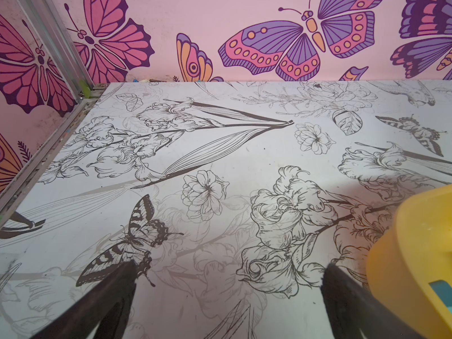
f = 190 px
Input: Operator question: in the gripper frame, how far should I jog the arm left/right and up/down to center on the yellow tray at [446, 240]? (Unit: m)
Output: 0.204 m right, 0.053 m down.
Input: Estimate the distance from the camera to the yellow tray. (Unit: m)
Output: ~0.182 m.
